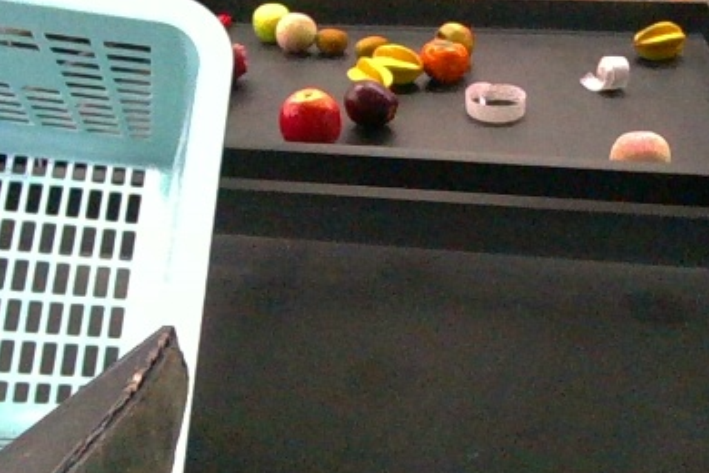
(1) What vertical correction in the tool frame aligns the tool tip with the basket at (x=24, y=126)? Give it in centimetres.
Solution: 12.7 down
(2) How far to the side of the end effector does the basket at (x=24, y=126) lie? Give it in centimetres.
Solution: 24.9 to the left
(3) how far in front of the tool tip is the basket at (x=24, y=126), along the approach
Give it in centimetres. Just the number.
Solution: 33.2
